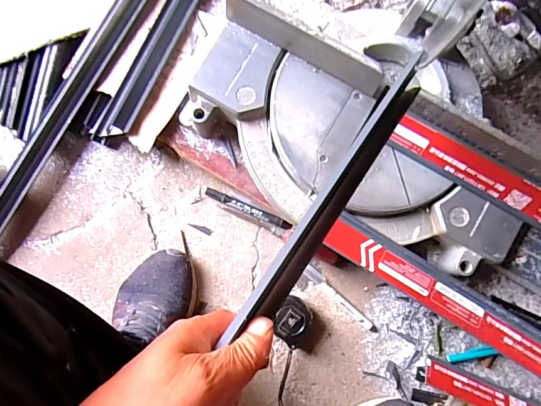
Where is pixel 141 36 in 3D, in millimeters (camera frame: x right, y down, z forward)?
(-201, -257, 604)

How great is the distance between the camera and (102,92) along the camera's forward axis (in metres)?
0.595

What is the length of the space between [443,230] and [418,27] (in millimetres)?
264

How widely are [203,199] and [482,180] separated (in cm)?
39.0

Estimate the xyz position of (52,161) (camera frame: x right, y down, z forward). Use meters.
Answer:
(-0.345, -0.066, 0.608)

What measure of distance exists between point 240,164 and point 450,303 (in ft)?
1.118

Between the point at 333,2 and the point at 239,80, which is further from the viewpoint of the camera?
the point at 333,2

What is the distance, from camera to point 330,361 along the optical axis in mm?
613

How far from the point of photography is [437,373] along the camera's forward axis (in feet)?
1.864

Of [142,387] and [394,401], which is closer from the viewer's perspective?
[142,387]

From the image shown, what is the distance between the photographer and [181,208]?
0.617 meters

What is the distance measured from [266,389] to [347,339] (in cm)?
14.8

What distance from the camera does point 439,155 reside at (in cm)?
52.1

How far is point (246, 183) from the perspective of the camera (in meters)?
0.595

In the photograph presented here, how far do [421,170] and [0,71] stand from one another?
649 millimetres

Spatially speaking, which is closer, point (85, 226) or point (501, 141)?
point (501, 141)

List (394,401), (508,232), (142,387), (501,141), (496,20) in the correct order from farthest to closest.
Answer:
(496,20)
(394,401)
(508,232)
(501,141)
(142,387)

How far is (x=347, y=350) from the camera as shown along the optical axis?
0.616m

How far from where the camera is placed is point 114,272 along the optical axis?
0.601 meters

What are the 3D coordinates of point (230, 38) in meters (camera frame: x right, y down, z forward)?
(-0.055, -0.223, 0.537)

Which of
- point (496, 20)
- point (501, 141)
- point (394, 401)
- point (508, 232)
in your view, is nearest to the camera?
point (501, 141)

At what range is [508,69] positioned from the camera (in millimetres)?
627

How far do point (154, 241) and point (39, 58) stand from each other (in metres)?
0.337
